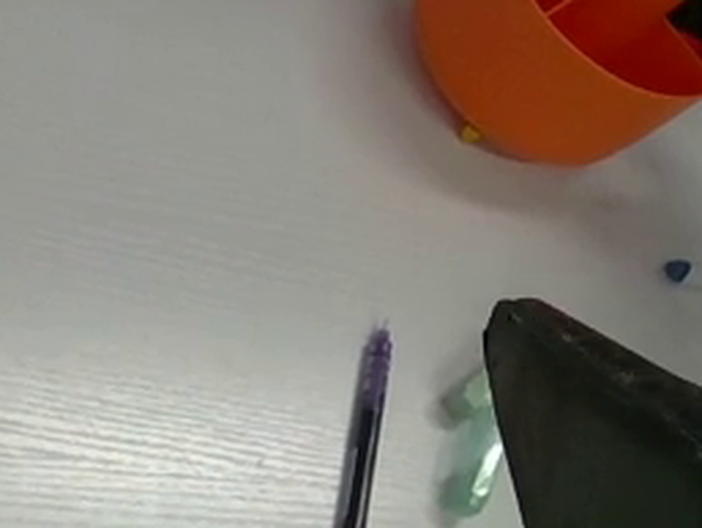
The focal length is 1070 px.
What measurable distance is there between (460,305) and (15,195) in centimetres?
21.5

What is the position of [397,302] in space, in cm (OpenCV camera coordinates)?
(2.0, 1.7, 49.8)

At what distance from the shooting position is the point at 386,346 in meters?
0.481

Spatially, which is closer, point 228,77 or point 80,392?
point 80,392

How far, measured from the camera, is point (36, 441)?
1.266 feet

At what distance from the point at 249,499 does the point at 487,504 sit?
11.4 cm

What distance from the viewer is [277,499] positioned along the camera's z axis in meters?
0.428

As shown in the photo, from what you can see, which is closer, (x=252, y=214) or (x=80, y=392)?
(x=80, y=392)

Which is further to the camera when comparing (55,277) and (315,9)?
(315,9)

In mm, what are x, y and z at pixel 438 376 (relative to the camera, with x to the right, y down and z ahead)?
(38, 50, 494)

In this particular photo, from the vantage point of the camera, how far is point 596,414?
11.6 centimetres

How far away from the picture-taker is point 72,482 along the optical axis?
387 millimetres

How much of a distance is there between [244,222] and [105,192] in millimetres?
65

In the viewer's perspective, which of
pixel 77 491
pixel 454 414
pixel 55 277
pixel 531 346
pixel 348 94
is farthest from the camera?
pixel 348 94

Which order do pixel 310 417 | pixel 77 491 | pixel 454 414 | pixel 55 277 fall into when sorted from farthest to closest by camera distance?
pixel 454 414
pixel 310 417
pixel 55 277
pixel 77 491

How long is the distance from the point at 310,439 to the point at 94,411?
0.093 meters

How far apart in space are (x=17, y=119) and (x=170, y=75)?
80mm

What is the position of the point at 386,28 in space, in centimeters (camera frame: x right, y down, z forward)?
(1.8, -12.5, 56.9)

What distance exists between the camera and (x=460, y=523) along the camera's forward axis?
0.469 metres

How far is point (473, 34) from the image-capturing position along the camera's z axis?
51.7 centimetres

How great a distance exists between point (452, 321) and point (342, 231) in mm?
67

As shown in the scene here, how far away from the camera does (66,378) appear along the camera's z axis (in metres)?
0.401

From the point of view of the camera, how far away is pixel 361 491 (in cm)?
44.4
